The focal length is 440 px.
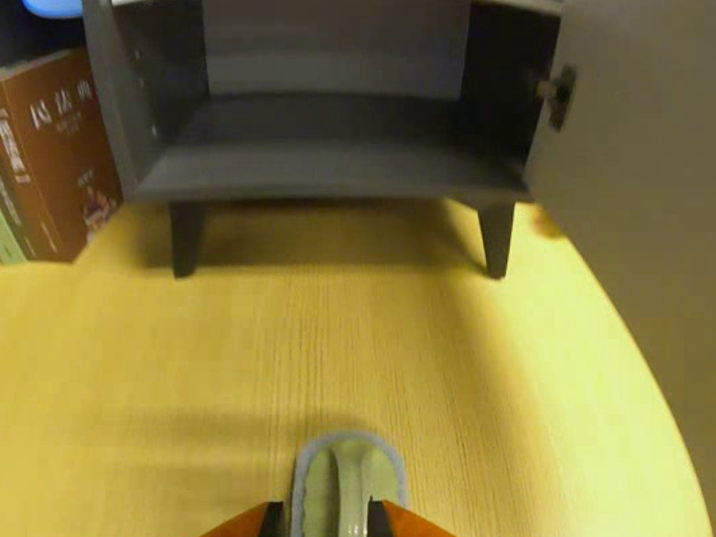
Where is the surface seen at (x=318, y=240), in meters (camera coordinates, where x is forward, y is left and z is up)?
(0.457, 0.041, 0.034)

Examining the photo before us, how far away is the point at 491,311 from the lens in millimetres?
390

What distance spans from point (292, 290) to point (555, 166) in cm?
25.7

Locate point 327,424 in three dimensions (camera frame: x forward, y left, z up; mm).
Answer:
(294, 21, -126)

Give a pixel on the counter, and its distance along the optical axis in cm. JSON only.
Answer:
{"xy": [62, 388], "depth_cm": 30.0}

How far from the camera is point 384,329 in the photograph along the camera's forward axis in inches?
14.42

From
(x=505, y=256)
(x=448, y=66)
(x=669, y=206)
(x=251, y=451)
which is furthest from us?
(x=448, y=66)

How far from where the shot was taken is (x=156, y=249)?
438 mm

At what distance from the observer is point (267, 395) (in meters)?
0.311

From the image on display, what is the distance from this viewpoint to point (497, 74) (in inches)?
16.56

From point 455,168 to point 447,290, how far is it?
0.425 feet

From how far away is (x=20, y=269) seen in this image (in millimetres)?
413

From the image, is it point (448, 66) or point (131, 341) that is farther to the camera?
point (448, 66)

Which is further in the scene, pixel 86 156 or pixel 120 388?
pixel 86 156

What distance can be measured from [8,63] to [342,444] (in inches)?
23.12

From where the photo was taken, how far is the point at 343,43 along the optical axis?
1.739 feet

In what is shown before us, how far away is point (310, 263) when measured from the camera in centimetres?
42.7

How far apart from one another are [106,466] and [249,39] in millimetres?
586
